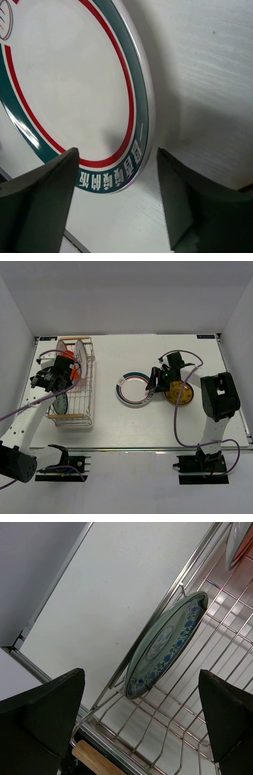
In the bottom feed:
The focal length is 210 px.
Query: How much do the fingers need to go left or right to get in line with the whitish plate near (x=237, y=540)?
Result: 7.3 cm right
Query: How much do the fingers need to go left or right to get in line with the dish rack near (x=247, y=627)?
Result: 15.3 cm right
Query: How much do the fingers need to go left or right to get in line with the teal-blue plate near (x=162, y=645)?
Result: 2.3 cm right
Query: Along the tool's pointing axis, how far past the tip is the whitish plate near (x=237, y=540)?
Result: 8.3 cm
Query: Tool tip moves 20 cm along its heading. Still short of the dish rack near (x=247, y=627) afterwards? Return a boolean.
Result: false
